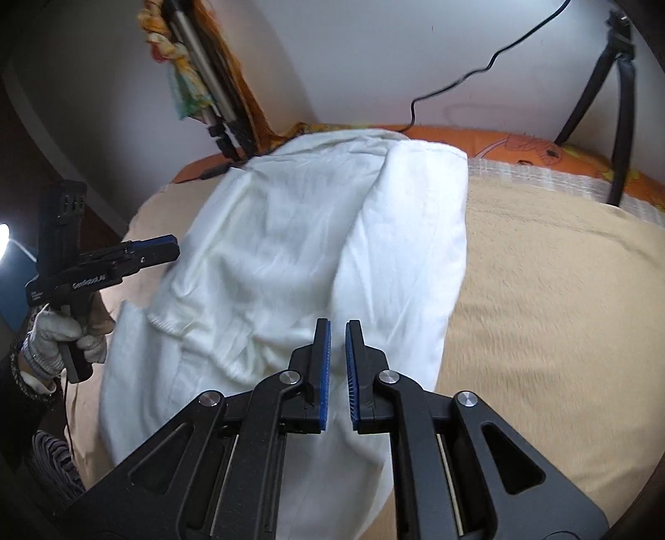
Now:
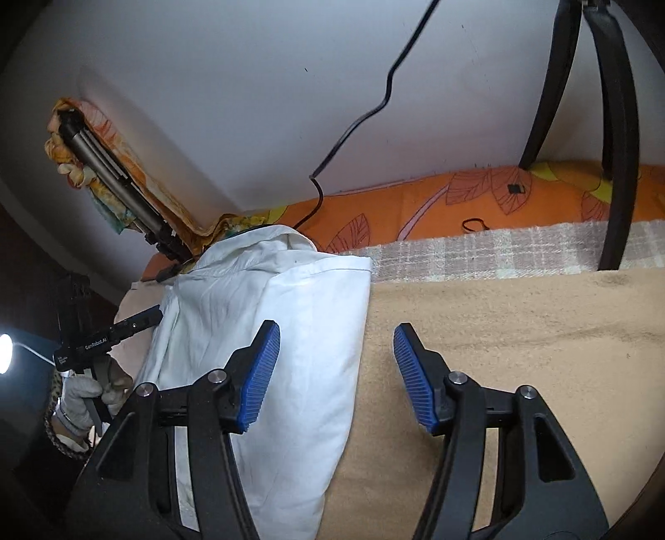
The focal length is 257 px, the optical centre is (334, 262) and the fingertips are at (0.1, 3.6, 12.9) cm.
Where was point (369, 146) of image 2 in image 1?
[459, 95]
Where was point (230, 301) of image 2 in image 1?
[336, 170]
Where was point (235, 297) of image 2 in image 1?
[342, 167]
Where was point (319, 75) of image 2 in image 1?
[439, 37]
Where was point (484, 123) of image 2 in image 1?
[538, 106]
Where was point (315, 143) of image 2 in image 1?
[421, 81]
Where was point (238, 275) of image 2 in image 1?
[342, 155]
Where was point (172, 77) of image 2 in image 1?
out of view
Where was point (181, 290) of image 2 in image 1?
[258, 168]
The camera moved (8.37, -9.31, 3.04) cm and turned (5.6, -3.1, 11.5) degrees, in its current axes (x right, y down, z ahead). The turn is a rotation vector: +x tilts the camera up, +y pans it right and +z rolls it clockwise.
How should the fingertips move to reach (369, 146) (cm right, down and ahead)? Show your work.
Match in image 1: (459, 95)
Lens distortion: too large to triangulate
Depth ≈ 19.7 cm
Right of the camera ≈ 3.0 cm
Down from the camera ≈ -9.6 cm
Offset = (right, down, depth) - fingertips = (3.0, -9.6, 19.7) - (0.1, 3.6, 12.9) = (2.9, -13.2, 6.8) cm
Is that point where the fingertips would close? no
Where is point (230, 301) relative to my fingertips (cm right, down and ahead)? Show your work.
Match in image 1: (336, 170)
Lens distortion: small
Corrected for the turn = (336, 170) rotated by (-5.6, 3.1, -11.5) degrees = (334, 197)
Shift in x = 334 - 230 = 104 px
Pixels from centre = 334 - 334 = 0 px
Depth = (focal length · move right - pixels from centre · move ahead) / shift = (257 · 8.37 - 0 · 3.04) / 104 = (2151.09 - 0) / 104 = 2151.09 / 104 = 20.7 cm
Right of the camera ≈ -8.9 cm
Down from the camera ≈ 3.3 cm
Offset = (right, down, depth) - fingertips = (-8.9, 3.3, 20.7) - (0.1, 3.6, 12.9) = (-9.0, -0.3, 7.8) cm
Is that point where the fingertips would close? no
